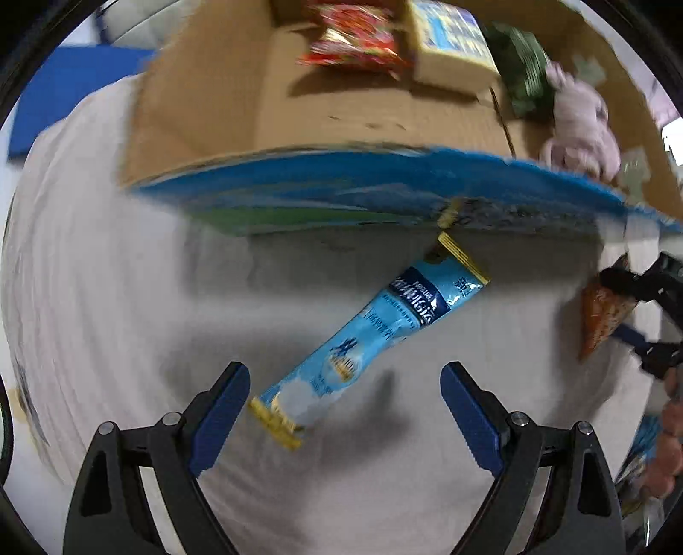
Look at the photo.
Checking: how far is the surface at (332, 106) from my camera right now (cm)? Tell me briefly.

The surface at (332, 106) is at a depth of 16.5 cm.

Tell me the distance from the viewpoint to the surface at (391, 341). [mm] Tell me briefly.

The surface at (391, 341) sits 150 mm from the camera.

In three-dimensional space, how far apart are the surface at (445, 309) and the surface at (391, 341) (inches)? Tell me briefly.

The real-world distance between the surface at (445, 309) and the surface at (391, 341) is approximately 1.5 in.

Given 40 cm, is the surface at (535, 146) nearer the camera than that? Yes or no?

yes

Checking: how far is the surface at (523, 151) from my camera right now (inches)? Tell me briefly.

From the viewpoint of this photo, the surface at (523, 151) is 6.3 in away.

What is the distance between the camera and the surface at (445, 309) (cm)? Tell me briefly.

The z-distance from the camera to the surface at (445, 309) is 14.9 cm.

